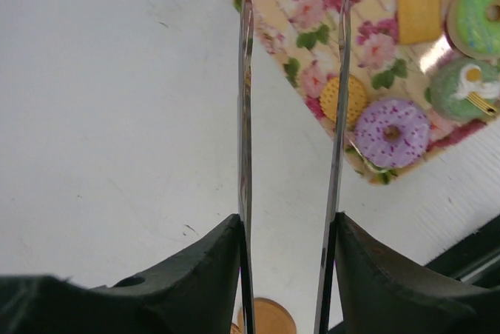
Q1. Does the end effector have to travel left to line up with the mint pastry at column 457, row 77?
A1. No

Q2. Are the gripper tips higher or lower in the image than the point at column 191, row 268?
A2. Higher

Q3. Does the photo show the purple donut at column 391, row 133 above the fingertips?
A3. Yes

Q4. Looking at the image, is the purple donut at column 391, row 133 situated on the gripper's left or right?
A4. Right

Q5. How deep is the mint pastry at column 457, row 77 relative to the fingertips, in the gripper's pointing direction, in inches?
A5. 6.0 inches

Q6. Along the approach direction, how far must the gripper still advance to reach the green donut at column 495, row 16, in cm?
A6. 17.7 centimetres

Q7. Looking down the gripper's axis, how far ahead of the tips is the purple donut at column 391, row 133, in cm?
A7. 14.5 centimetres

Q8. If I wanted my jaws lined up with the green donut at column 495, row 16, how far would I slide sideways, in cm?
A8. 16.3 centimetres right

